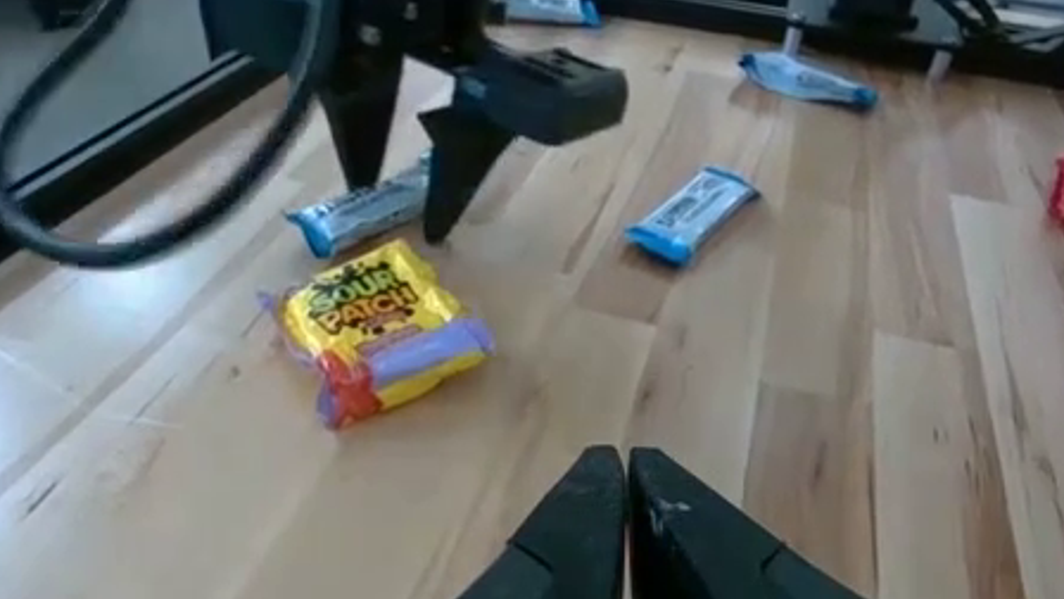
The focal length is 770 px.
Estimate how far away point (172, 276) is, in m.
0.325
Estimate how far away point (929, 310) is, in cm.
34.1
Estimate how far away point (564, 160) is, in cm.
42.5
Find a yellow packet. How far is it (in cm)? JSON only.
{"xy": [381, 331], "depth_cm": 27.8}
